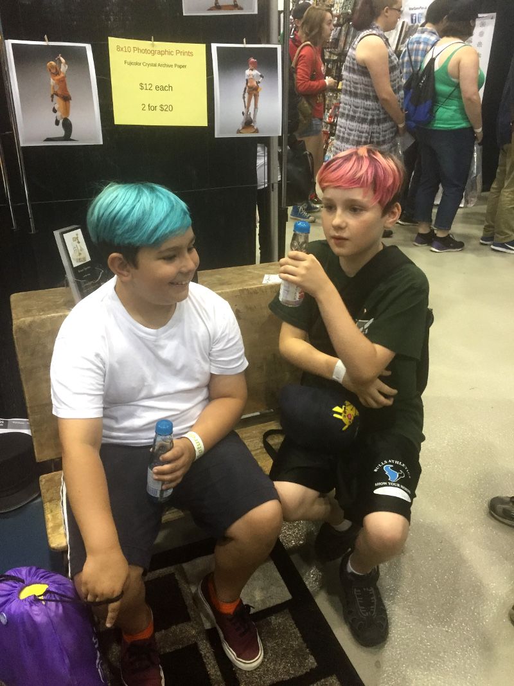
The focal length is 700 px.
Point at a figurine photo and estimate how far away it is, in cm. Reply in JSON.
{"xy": [53, 92], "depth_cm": 170.8}
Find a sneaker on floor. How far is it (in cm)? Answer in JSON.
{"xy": [234, 631], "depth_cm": 157.4}
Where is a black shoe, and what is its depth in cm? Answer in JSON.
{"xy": [363, 605], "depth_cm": 165.3}
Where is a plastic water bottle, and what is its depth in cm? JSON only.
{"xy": [155, 461], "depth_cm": 145.0}
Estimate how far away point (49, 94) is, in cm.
170.4
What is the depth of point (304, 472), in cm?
161.9
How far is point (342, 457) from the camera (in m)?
1.64
